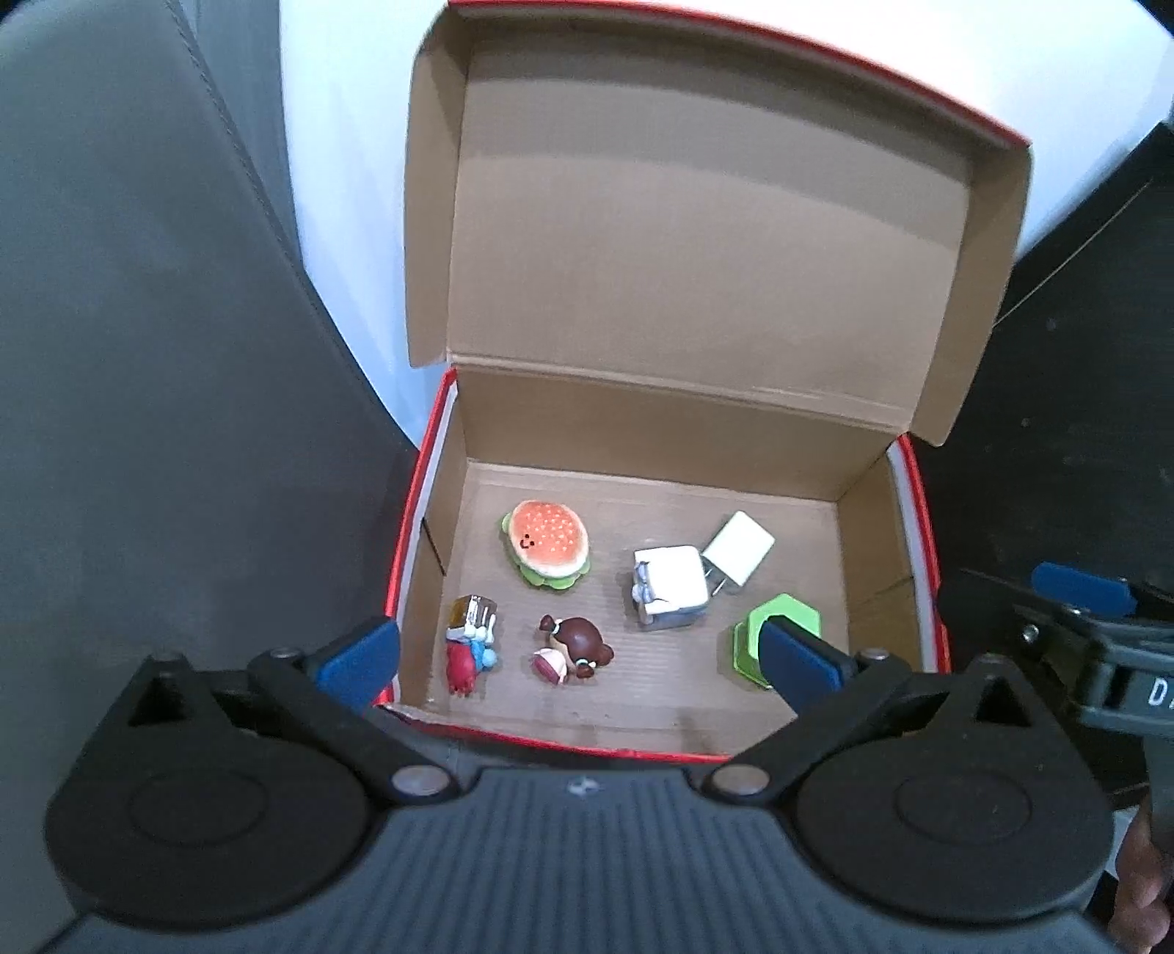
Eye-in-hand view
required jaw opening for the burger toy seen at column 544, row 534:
51 millimetres
